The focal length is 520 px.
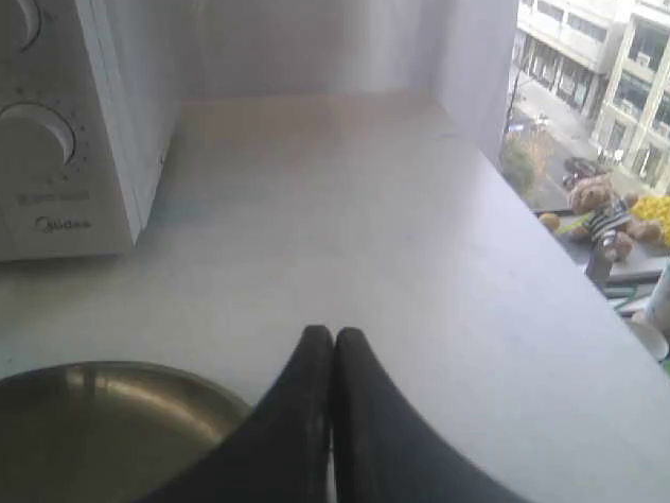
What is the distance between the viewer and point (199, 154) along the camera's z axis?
580 millimetres

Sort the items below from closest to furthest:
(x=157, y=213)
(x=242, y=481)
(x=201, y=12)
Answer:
1. (x=242, y=481)
2. (x=157, y=213)
3. (x=201, y=12)

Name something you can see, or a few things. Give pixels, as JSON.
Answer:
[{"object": "toy bear", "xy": [600, 212]}]

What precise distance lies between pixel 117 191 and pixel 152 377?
0.486 ft

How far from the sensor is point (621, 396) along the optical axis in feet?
1.03

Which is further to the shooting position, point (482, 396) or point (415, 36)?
point (415, 36)

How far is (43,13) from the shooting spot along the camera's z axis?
11.84 inches

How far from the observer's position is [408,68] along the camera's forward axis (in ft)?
2.69

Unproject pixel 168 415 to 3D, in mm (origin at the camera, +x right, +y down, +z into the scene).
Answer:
(-92, 90, 293)

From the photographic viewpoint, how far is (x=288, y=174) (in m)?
0.54

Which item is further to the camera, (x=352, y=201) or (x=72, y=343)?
(x=352, y=201)

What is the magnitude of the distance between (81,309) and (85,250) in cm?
5.0

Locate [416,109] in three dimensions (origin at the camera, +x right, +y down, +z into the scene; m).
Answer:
(0.109, -0.191, 0.698)

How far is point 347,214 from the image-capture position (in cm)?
47.8

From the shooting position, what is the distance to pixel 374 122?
2.172ft

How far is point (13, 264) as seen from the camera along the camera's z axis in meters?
0.42

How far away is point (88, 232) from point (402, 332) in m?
0.24

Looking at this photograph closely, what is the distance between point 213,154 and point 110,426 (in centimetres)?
35.4
